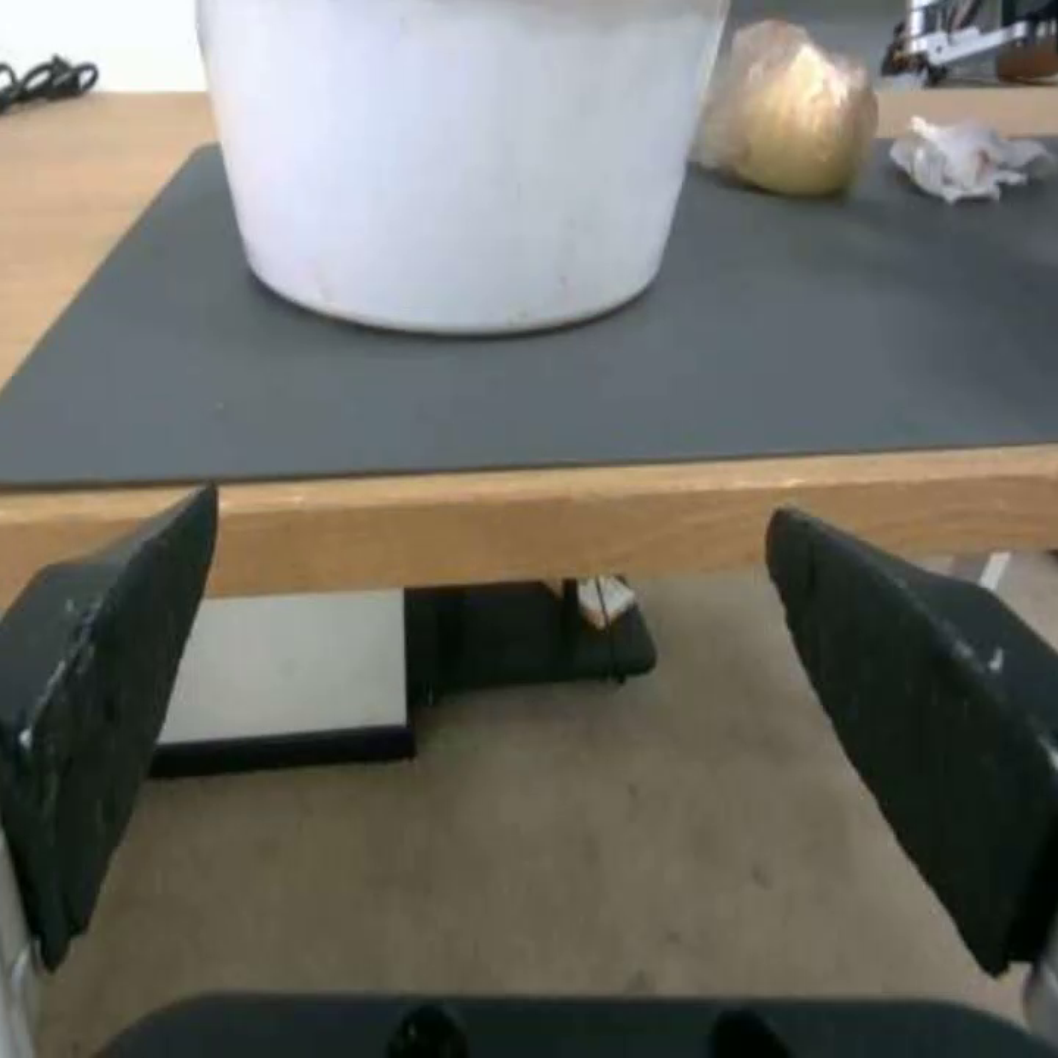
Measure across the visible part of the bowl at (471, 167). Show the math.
Physical size ≈ 17.8 cm
Edges: (225, 167), (685, 167)
Size in the image = 685 - 225 = 460 px
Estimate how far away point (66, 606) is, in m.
0.09
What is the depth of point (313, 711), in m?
1.12
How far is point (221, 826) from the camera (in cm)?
106.8
